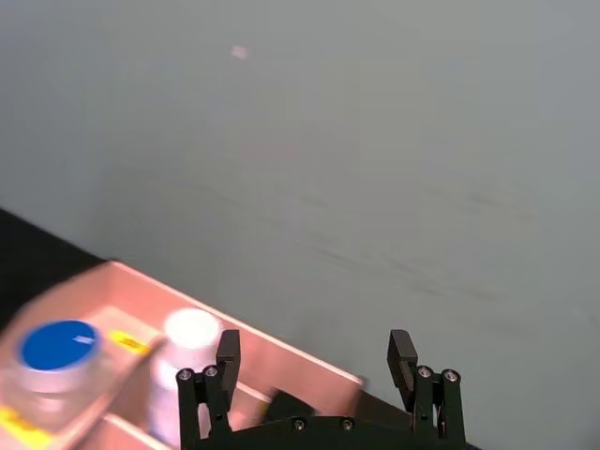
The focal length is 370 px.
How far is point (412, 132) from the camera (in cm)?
39.0
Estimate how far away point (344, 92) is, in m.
0.404
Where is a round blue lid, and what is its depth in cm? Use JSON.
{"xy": [57, 346], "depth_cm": 26.3}
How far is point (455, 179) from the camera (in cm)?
38.8
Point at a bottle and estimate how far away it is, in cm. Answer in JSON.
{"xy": [54, 375], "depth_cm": 25.3}
